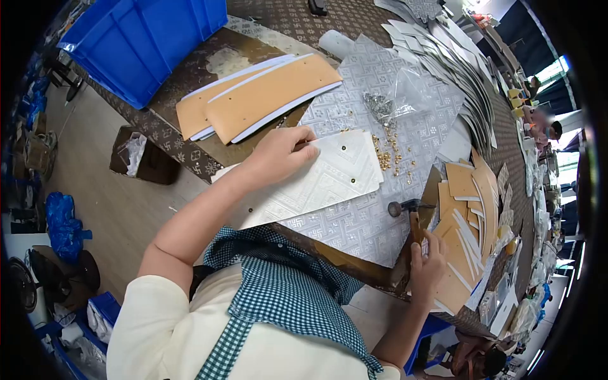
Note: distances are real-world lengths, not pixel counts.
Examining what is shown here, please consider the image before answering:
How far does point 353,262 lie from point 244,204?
0.778ft

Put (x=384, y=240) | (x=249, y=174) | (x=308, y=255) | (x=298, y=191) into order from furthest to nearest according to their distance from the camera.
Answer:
1. (x=308, y=255)
2. (x=384, y=240)
3. (x=298, y=191)
4. (x=249, y=174)

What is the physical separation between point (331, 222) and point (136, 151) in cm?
106.4

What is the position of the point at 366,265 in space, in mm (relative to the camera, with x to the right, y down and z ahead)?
(141, 154, 357)

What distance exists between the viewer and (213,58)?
0.357 m

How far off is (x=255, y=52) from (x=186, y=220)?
15.80 inches

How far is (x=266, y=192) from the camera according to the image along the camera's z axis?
328 mm

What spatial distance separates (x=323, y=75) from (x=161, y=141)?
15.10 inches

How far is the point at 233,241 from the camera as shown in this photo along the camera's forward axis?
426mm

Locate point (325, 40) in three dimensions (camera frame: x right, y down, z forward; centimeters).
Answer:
(7.2, -37.0, 37.2)

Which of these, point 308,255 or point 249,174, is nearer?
point 249,174

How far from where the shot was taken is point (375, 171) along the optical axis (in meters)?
0.329

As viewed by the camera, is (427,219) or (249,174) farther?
(427,219)

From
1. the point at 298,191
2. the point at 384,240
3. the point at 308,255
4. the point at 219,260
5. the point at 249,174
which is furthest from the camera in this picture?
the point at 308,255

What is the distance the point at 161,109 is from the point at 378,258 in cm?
57.4

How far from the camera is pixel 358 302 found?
1094mm

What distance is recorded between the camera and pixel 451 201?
396mm

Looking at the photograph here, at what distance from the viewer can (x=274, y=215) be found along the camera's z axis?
328mm

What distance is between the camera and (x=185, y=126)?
0.325 metres

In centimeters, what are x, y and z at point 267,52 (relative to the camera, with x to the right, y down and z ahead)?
(-7.0, -32.9, 37.8)

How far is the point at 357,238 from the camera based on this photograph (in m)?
0.354

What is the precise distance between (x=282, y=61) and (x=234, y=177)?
0.968ft
